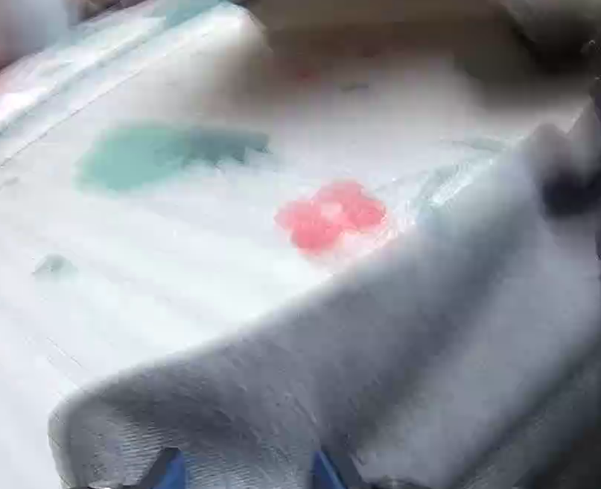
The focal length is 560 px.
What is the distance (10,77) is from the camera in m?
1.007

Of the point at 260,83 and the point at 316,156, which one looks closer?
the point at 316,156

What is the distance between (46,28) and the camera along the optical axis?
1.183 m

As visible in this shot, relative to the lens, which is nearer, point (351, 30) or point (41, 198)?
point (41, 198)

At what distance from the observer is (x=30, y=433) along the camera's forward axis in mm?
219

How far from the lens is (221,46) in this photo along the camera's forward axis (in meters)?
0.646

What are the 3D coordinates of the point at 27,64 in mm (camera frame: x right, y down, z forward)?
(-575, -413, 1055)

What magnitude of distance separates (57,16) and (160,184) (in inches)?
43.91

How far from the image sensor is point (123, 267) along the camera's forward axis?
30.7 centimetres

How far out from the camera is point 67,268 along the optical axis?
0.323m

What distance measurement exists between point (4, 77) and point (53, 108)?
1.727 ft

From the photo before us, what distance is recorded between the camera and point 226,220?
318mm

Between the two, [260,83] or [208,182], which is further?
[260,83]

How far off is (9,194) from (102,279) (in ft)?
0.758

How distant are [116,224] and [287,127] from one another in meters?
0.142

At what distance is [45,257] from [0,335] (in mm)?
72

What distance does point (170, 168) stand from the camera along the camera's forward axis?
39.5 cm

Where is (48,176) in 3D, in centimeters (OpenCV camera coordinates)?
(-22.4, -6.8, 45.9)

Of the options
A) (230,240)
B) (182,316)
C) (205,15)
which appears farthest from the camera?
(205,15)

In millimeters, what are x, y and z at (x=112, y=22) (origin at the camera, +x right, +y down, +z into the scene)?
(-402, -508, 1115)

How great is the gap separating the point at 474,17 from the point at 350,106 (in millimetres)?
211

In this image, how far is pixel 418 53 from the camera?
1.555 feet

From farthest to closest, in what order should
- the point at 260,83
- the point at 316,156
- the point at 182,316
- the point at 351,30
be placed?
the point at 351,30, the point at 260,83, the point at 316,156, the point at 182,316
